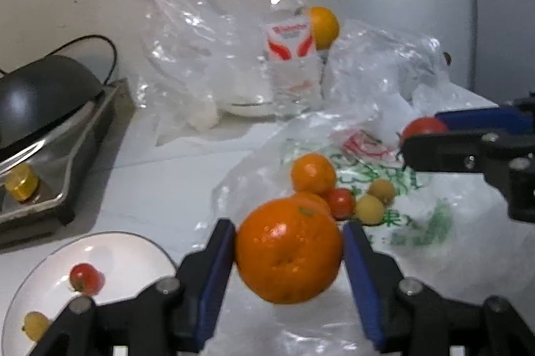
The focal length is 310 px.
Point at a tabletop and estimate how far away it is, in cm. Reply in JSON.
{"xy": [150, 175], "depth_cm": 37.4}
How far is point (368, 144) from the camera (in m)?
0.315
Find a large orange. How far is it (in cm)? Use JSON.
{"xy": [289, 257], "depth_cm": 10.3}
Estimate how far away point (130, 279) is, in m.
0.212
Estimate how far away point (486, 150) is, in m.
0.097
